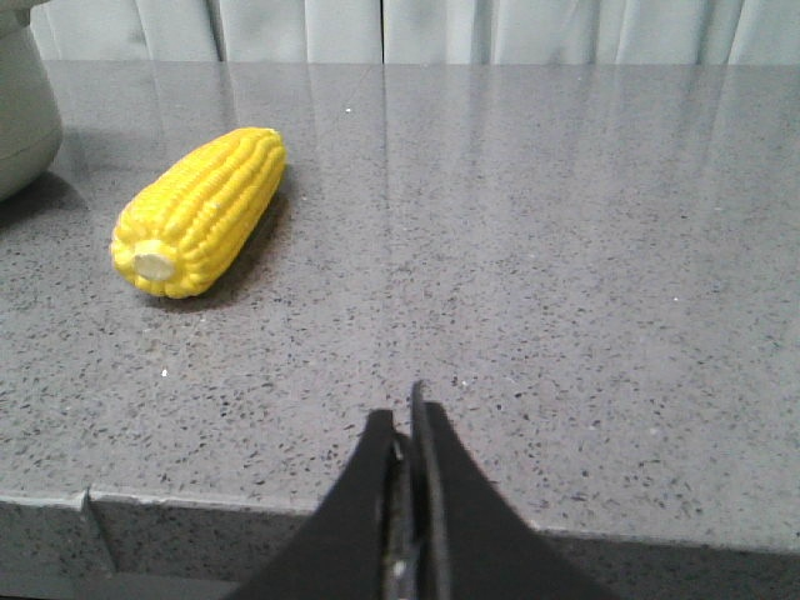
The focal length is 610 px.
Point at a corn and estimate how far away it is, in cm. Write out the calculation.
Location: (201, 214)
Opposite edges: (165, 171), (244, 245)
Span in the image = √((244 - 165)² + (245 - 171)²) = 108 px
Real span ≈ 5.2 cm
Distance from the camera = focal length · real span / span in the image = 610 · 5.2 / 108 = 29.4 cm
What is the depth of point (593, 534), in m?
0.177
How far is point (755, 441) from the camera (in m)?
0.206
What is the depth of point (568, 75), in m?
0.668
